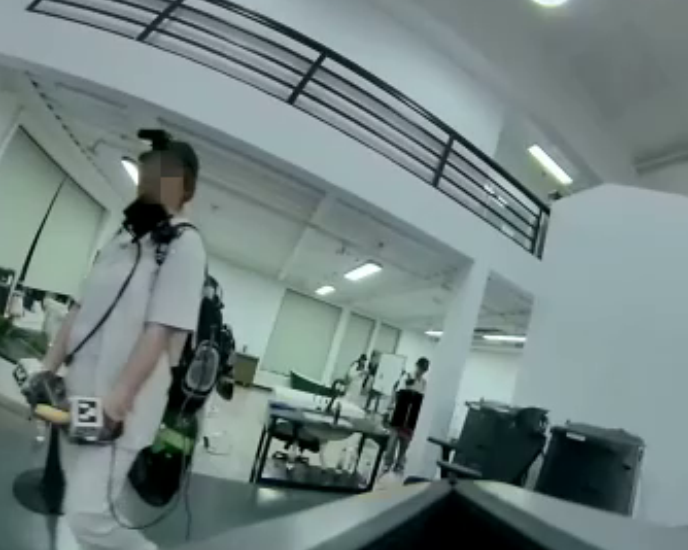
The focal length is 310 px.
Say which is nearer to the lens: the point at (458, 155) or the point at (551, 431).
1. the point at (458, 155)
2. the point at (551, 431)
2. the point at (551, 431)
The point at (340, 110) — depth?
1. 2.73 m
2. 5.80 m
1. 2.73 m
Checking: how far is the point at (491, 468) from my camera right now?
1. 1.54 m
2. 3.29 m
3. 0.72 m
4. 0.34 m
1. 1.54 m
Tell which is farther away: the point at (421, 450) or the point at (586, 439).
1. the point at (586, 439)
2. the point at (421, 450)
2. the point at (421, 450)
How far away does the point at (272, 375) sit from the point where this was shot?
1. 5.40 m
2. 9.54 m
1. 5.40 m
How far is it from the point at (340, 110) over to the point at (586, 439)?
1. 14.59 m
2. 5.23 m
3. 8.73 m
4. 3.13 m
4. 3.13 m
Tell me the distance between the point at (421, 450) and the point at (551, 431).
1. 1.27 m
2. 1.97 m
1. 1.27 m
